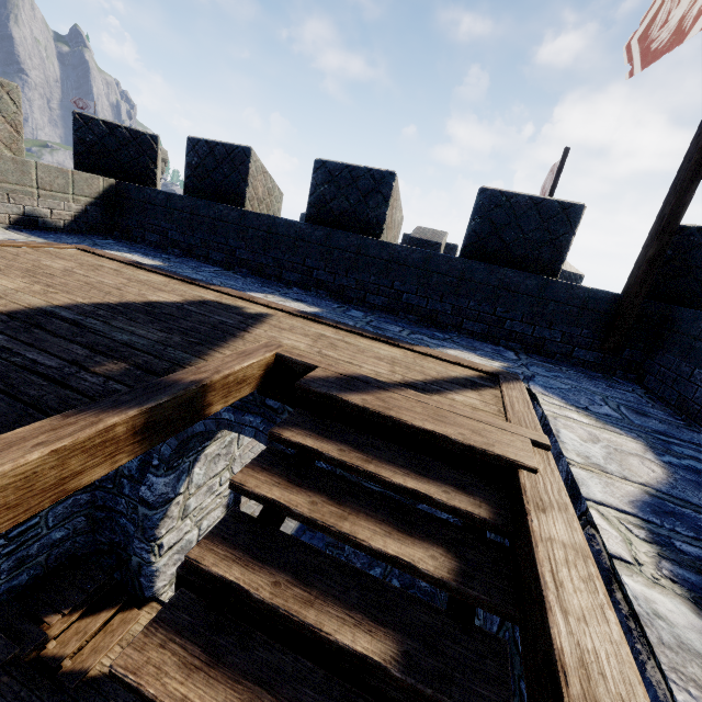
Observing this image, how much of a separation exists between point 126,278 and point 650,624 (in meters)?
4.85

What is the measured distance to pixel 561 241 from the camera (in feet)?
15.4

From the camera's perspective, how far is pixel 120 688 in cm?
522

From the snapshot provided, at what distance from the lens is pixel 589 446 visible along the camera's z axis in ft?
7.73

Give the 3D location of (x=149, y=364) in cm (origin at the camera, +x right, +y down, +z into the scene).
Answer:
(-121, 8, 212)

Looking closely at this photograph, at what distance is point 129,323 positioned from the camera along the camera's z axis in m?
2.69

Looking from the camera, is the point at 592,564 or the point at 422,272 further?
the point at 422,272

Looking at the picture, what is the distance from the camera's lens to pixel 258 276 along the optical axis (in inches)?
235

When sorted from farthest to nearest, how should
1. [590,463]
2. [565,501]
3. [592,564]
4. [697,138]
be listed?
[697,138] → [590,463] → [565,501] → [592,564]

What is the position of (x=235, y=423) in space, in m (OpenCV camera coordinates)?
(-1.59, 1.00, 4.83)

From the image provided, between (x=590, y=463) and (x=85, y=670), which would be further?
(x=85, y=670)

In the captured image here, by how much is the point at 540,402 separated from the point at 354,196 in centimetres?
403

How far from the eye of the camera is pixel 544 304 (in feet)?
15.3

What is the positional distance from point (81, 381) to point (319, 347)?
1760 millimetres

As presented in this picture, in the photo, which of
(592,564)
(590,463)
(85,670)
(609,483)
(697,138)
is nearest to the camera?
(592,564)

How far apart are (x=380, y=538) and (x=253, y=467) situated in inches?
28.7

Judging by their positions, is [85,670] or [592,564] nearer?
[592,564]

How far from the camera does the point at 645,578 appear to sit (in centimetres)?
134

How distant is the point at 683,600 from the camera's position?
128 cm

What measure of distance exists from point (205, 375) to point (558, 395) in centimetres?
309

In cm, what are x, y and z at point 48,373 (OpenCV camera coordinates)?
(-154, 11, 179)

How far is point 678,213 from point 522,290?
5.70 feet

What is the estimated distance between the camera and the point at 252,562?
61.0 inches
